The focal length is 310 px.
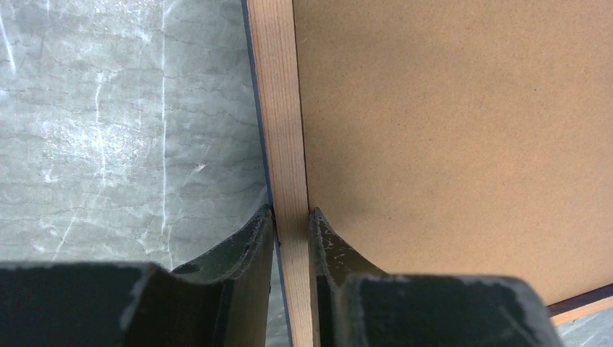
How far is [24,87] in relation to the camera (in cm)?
10.7

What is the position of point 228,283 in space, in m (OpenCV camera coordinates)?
(-0.015, 0.021, 0.060)

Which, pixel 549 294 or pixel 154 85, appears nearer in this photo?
pixel 154 85

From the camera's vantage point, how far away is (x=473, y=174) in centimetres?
17.0

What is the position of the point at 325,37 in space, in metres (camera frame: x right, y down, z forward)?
(0.008, -0.053, 0.121)

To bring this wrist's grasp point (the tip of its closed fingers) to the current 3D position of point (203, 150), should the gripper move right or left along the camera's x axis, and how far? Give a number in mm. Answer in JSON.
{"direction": "left", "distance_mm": 38}

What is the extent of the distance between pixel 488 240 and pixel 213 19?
7.83 inches

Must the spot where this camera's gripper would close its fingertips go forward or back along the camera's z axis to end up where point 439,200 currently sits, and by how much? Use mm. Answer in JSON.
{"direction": "forward", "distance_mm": 22}

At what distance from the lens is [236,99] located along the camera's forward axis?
12.8 centimetres

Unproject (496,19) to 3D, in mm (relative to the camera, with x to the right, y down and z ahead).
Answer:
(84, -68, 135)

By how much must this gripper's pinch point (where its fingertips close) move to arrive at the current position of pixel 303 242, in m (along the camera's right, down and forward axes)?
(0.005, 0.015, 0.001)

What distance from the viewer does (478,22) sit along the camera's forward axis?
13.4cm

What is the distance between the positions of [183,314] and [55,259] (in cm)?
13.4

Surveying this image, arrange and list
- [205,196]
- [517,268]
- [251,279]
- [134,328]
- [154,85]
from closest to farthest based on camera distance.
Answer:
1. [134,328]
2. [251,279]
3. [154,85]
4. [205,196]
5. [517,268]

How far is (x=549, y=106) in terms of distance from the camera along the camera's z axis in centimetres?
16.4

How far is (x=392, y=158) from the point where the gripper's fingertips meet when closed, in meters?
0.055

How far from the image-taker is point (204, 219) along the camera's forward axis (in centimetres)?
14.7

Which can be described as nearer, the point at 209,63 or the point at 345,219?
the point at 209,63

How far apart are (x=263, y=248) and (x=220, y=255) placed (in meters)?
0.013

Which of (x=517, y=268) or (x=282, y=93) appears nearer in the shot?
(x=282, y=93)

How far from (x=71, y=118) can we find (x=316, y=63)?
3.73 inches

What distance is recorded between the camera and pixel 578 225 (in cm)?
21.7

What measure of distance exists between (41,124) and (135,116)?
32mm

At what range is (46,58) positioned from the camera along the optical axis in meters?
0.105

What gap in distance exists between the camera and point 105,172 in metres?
0.126

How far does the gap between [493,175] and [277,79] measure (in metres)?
0.134

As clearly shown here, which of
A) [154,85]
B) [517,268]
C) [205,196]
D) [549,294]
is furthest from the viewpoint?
[549,294]
